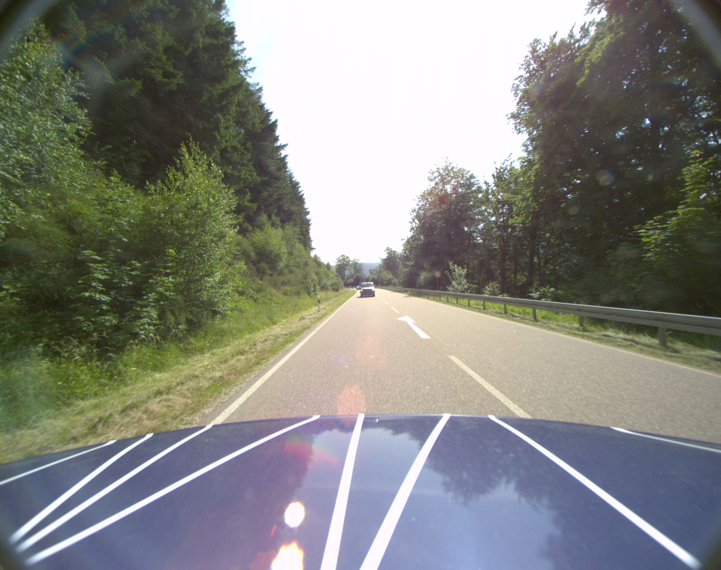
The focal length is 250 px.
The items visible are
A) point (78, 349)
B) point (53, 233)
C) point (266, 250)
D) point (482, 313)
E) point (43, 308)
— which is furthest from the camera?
point (266, 250)

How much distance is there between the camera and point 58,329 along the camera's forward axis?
523cm

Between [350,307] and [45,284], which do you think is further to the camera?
[350,307]

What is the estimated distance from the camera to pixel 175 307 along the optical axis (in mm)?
7079

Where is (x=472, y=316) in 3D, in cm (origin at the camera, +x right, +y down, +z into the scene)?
(509, 133, 1167)

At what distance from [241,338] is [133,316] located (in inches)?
122

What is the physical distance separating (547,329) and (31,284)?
515 inches

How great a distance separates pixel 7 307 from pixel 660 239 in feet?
53.3

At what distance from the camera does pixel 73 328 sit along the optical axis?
4.79 meters

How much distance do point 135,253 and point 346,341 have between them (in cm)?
616

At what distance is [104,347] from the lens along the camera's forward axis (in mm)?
5328

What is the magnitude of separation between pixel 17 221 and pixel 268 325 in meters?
7.10

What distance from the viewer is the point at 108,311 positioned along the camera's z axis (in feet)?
18.4

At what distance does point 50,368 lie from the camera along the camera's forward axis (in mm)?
4470

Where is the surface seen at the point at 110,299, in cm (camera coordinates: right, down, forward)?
(-559, 25, 564)

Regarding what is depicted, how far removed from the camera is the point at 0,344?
4158 millimetres

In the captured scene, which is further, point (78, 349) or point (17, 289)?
point (17, 289)

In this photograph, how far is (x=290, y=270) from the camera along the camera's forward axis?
3009cm

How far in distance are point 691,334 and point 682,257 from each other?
11.2ft

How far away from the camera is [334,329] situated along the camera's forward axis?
9.81m

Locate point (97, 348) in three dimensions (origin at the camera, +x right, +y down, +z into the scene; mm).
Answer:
(-5170, 1175, 4947)

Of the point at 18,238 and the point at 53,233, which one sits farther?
the point at 53,233

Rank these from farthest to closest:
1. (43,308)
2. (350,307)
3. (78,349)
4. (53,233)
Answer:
(350,307), (53,233), (43,308), (78,349)
